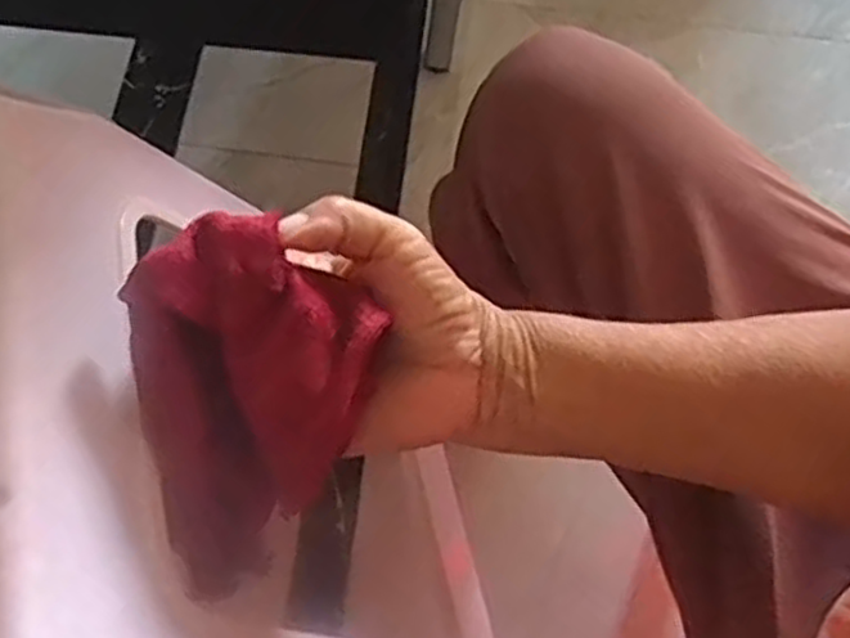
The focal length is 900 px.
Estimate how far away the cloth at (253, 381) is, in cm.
33.0
